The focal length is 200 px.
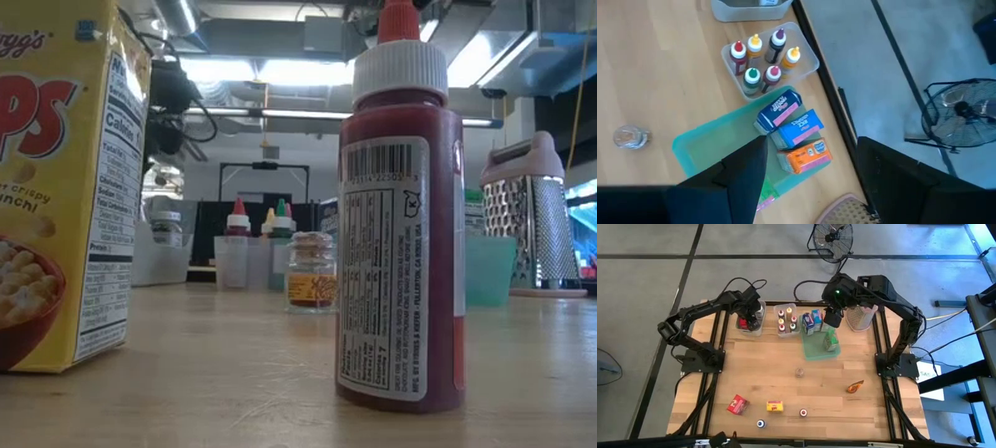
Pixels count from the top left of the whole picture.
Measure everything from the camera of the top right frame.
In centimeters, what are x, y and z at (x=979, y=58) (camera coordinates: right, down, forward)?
(183.0, -51.5, 199.9)

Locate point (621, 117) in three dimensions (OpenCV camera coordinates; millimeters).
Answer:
(-336, 13, 388)

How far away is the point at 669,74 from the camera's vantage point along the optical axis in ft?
1.40

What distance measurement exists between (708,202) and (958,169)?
2.16 m

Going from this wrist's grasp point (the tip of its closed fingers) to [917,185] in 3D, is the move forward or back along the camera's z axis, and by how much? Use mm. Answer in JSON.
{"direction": "back", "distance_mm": 47}

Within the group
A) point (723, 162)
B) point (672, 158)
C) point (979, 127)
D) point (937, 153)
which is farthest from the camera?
point (937, 153)

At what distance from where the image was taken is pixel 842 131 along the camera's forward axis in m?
0.50

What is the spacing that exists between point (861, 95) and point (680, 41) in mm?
1335

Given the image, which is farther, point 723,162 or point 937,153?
point 937,153

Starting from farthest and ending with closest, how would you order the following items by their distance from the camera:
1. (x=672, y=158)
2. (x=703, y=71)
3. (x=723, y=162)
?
(x=703, y=71), (x=672, y=158), (x=723, y=162)

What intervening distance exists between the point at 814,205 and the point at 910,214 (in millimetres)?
428

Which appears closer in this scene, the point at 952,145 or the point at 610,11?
the point at 610,11

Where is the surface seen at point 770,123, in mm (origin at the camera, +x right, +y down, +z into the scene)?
(-41, 20, 336)

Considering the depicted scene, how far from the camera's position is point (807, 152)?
1.129 feet

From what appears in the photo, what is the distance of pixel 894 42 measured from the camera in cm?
175.5

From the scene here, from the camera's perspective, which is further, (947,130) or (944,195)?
(947,130)

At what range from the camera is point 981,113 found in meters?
1.27

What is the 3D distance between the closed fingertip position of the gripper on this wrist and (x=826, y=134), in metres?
0.40

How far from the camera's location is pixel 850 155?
502 millimetres

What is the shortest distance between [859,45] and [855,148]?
4.466 feet

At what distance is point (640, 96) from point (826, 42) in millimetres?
1371

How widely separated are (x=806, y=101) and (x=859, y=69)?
4.014ft

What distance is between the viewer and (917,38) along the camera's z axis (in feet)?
6.04

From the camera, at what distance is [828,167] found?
0.48m

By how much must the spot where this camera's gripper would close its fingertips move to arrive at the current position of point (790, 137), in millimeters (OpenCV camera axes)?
(-18, 26, 232)

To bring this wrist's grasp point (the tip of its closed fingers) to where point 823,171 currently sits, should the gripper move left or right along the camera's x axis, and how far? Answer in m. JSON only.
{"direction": "right", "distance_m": 0.054}

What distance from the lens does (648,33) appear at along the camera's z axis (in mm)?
433
